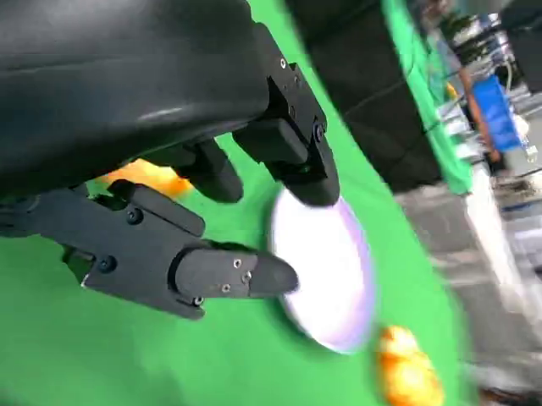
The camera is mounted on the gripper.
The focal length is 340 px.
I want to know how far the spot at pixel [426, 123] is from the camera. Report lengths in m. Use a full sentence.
The spot at pixel [426, 123] lies at roughly 0.994 m from the camera.
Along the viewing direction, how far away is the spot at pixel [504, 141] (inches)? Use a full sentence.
The spot at pixel [504, 141] sits 41.3 in from the camera.
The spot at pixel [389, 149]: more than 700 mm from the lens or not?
Yep.
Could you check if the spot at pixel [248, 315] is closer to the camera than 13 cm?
Nope.
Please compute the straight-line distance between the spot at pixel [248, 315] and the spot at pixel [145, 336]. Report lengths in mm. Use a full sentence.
The distance of the spot at pixel [248, 315] from the spot at pixel [145, 336] is about 95 mm.
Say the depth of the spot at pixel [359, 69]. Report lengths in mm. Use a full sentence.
The estimated depth of the spot at pixel [359, 69] from the camera is 968 mm.
